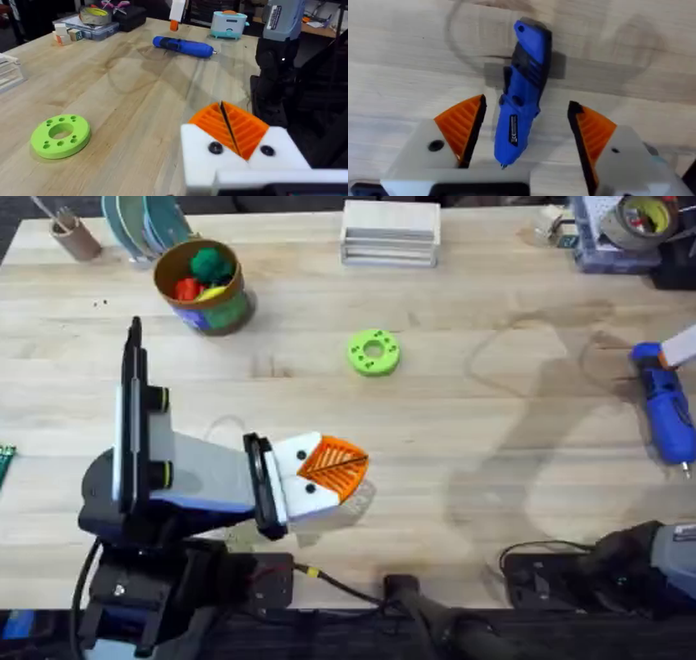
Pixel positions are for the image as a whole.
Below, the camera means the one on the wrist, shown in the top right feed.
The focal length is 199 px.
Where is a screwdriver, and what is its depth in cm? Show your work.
Position in the image: (523, 98)
Edges: (503, 90), (540, 98)
Span in the image = √((540 − 503)² + (98 − 90)²) = 38 px
Real span ≈ 4.7 cm
Distance = focal length × real span ÷ span in the image = 199 × 4.7 ÷ 38 = 24.6 cm
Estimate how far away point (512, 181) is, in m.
0.108
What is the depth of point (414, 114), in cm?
30.0
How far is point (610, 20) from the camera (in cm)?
24.0
